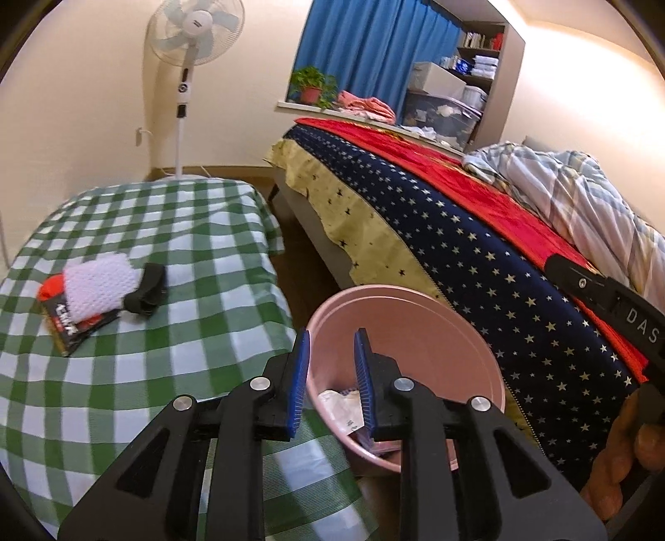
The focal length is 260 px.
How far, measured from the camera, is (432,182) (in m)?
0.392

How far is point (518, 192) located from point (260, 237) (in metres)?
0.784

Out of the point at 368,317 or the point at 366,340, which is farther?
the point at 368,317

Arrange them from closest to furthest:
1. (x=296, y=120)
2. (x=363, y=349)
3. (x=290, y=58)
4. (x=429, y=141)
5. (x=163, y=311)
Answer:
(x=363, y=349) → (x=163, y=311) → (x=296, y=120) → (x=290, y=58) → (x=429, y=141)

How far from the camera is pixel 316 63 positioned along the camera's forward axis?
5.207 ft

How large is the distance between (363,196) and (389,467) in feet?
1.537

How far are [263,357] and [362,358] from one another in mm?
131

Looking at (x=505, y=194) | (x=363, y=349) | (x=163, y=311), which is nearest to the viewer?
(x=363, y=349)

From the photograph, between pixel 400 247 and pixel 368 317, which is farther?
pixel 400 247

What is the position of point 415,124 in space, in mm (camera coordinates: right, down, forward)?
(794, -1404, 2066)

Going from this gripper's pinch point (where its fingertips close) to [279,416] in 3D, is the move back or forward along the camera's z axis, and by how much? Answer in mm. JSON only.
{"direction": "back", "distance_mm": 64}

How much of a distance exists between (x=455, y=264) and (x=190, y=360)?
340mm

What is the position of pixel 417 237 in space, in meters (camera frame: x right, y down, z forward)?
(0.135, -0.055, 0.392)

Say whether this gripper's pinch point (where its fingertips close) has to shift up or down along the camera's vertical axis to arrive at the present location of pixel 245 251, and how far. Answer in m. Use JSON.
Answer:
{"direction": "up", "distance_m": 0.060}

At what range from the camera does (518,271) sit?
9.96 inches

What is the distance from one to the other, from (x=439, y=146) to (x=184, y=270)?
2.196 meters

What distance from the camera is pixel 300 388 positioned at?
83 millimetres

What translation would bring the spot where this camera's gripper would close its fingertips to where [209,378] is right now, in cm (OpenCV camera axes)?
(-9.9, 5.0, 4.6)

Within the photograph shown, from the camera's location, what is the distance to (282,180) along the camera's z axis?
1.042 meters

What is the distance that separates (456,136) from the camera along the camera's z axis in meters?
1.932

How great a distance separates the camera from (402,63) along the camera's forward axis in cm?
177.6

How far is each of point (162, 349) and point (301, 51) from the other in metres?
2.251

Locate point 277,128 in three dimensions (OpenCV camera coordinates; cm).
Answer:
(-33.1, -86.6, 135.2)

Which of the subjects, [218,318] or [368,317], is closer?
[218,318]

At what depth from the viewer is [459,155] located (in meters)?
1.984

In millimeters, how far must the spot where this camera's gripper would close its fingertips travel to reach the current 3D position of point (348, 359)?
273

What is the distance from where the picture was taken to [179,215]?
1.183 ft
